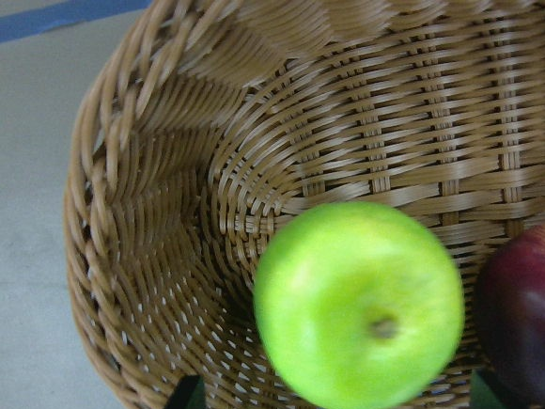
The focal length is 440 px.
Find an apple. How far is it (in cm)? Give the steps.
Pixel: (370, 314)
Opposite edges: (255, 315), (462, 299)
Size in pixels = √((462 - 255)² + (315 - 299)²) = 208 px
Actual size ≈ 8.3 cm
Distance from the camera = focal length · actual size / size in pixels = 440 · 8.3 / 208 = 17.6 cm
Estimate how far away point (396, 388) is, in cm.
16.8
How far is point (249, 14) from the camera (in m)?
0.149
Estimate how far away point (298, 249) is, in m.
0.164
